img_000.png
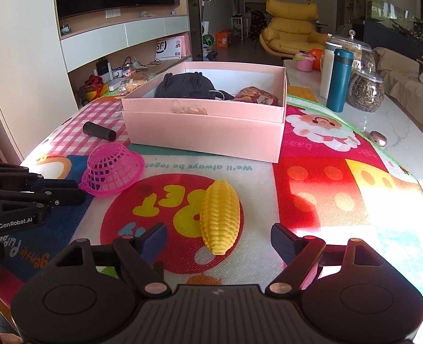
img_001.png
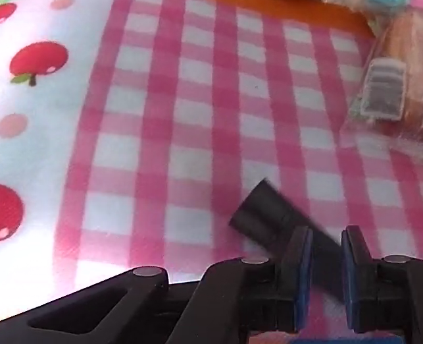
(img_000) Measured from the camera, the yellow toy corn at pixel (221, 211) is 0.151 meters away.
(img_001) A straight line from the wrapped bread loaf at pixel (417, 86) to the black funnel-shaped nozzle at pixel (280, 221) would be 0.113 meters long.
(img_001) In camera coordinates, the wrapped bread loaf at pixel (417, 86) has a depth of 0.232 meters.
